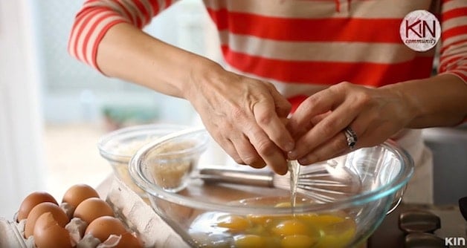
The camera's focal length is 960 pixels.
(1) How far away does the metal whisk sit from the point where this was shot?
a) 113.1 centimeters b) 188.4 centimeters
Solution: a
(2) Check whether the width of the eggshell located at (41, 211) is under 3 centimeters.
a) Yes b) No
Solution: b
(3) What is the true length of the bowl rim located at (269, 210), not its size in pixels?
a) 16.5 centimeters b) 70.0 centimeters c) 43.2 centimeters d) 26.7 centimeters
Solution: d
